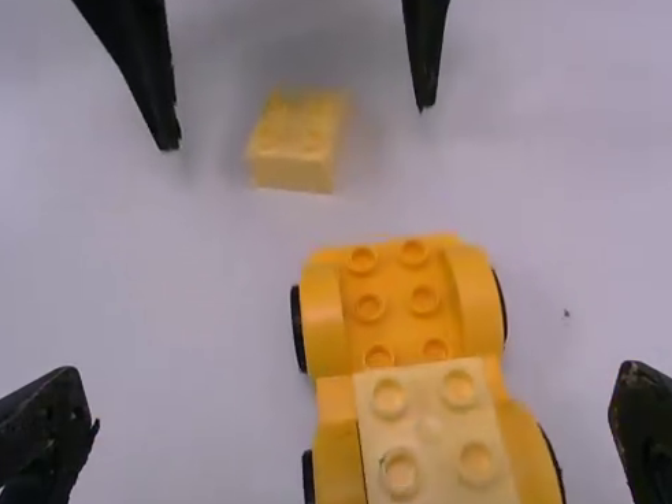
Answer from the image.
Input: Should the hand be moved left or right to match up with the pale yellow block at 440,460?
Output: right
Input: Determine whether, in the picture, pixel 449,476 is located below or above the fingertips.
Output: below
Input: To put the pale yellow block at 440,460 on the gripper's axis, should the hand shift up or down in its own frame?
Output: down
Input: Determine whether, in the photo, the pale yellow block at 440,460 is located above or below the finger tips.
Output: below
